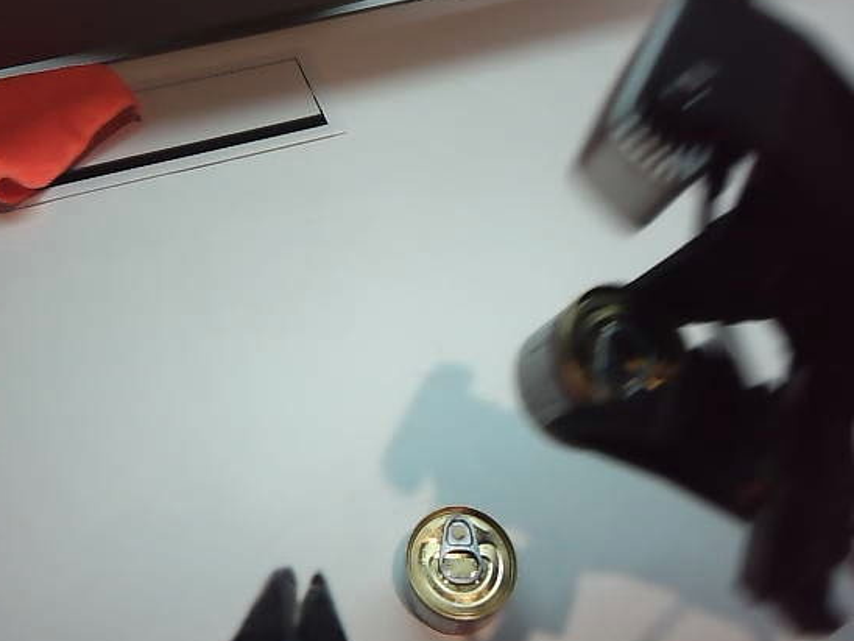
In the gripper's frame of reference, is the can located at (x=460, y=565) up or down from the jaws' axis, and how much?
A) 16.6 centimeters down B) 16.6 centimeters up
A)
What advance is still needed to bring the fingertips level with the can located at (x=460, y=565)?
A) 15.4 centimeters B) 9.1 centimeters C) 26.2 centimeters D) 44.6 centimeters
A)
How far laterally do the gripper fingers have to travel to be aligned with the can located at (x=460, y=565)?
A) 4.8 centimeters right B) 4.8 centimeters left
A)
